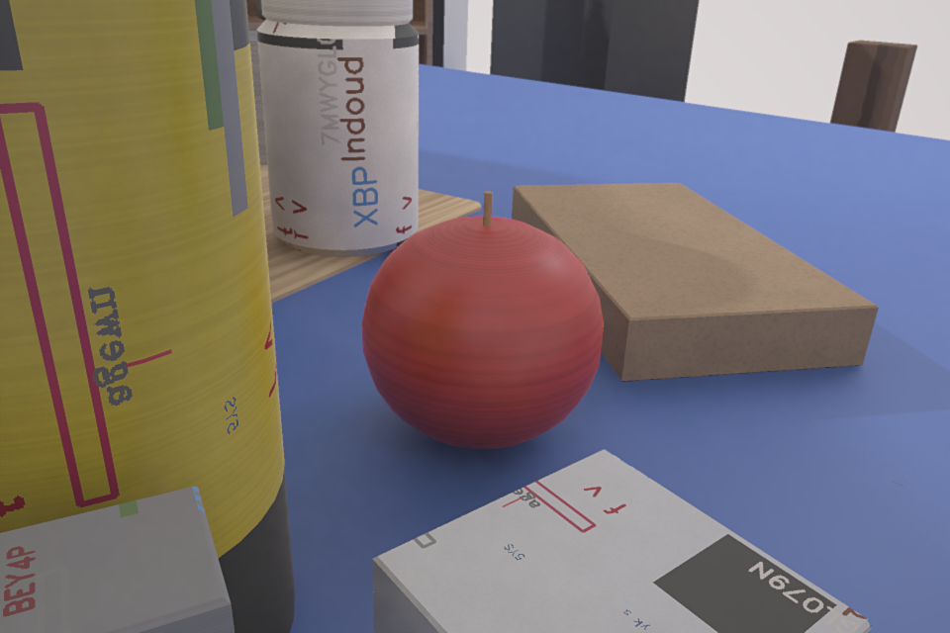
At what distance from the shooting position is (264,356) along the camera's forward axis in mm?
148

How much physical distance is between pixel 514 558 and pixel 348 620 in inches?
1.86

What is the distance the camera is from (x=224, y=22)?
11.9cm

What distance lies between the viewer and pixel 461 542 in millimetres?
169

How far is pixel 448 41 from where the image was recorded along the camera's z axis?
5.586m

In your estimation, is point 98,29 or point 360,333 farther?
point 360,333

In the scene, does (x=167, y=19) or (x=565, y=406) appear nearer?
(x=167, y=19)

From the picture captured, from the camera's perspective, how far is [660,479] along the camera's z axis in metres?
0.238

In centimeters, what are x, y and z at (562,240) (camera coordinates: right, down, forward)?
(4.0, -3.5, 35.7)

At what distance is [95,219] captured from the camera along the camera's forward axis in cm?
10.8

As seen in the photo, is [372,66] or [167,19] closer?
[167,19]

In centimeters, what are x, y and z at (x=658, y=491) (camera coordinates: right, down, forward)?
(4.4, 4.2, 18.7)

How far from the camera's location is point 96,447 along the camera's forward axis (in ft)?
0.395

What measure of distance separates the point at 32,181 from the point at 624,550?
132mm

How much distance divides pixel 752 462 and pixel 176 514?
192 mm

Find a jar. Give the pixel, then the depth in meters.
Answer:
(340,123), 0.363 meters

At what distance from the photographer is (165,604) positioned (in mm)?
94

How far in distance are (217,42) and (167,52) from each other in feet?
0.035
